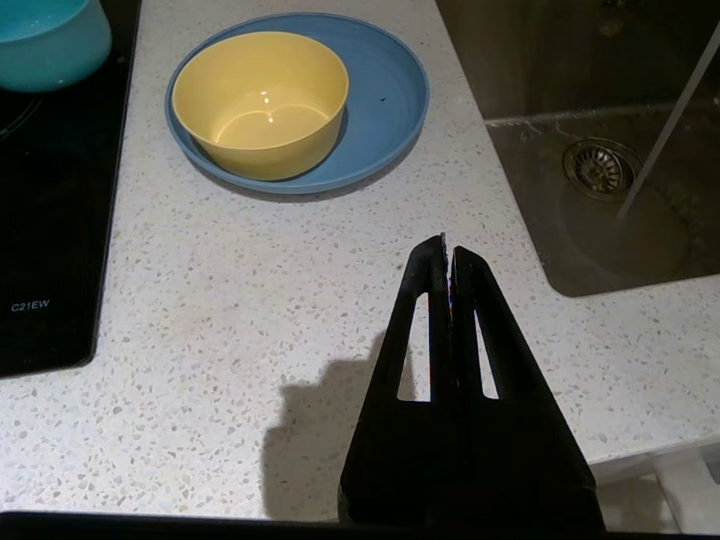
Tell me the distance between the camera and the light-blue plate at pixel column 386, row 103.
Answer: 381 mm
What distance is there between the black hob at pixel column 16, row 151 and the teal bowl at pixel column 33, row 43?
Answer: 76 mm
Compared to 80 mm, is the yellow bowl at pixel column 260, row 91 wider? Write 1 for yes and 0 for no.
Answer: 1
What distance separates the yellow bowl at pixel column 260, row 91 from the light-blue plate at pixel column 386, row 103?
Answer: 97 mm
